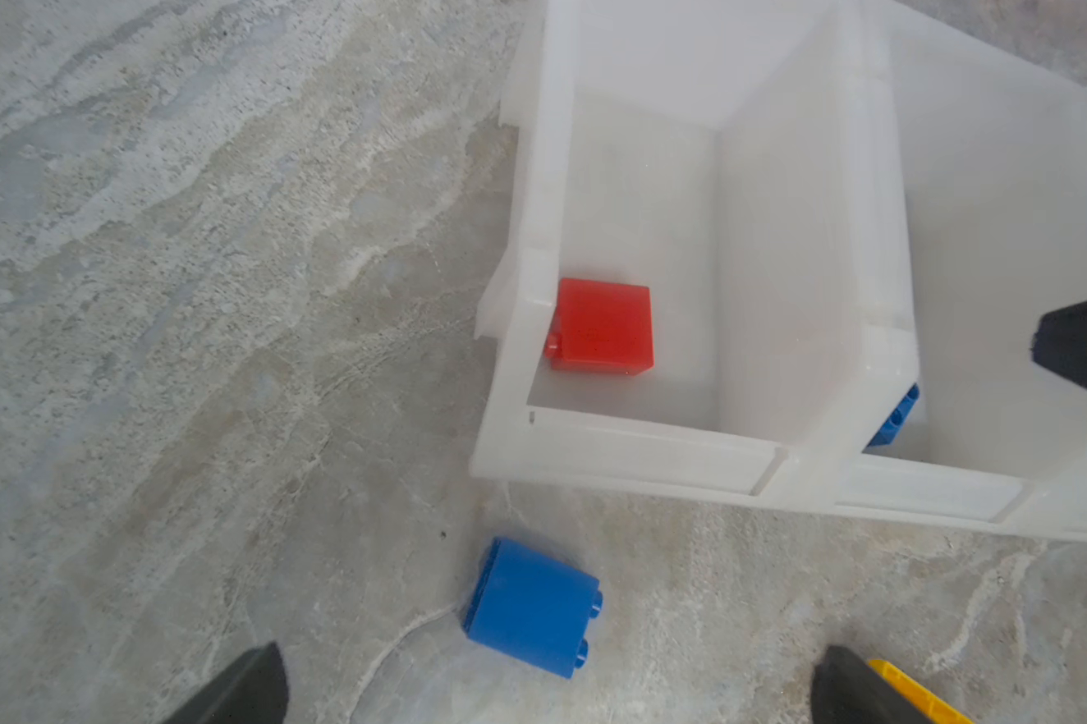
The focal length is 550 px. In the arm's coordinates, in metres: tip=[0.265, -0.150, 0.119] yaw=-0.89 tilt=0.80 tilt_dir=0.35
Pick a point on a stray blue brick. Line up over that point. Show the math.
Stray blue brick: pixel (532, 605)
Going straight down, the gripper lands at: (455, 593)
Offset right in the picture ≈ 0.022 m
Offset up in the picture ≈ -0.003 m
Picture right, in the arm's axes = (cos(yaw), sin(yaw)) = (cos(-0.89), sin(-0.89)) = (0.629, -0.777)
Picture up, in the arm's axes = (-sin(yaw), cos(yaw)) = (0.777, 0.629)
Move = offset right · picture right + offset up · picture up = 0.022 · (0.629, -0.777) + (-0.003) · (0.777, 0.629) = (0.012, -0.019) m
Target = tip + move = (0.265, -0.150) + (0.012, -0.019) = (0.277, -0.169) m
Distance to move = √(0.012² + (-0.019)²) = 0.022 m
Lined up before moving (within 0.02 m)? 0.022 ≥ 0.02, so no
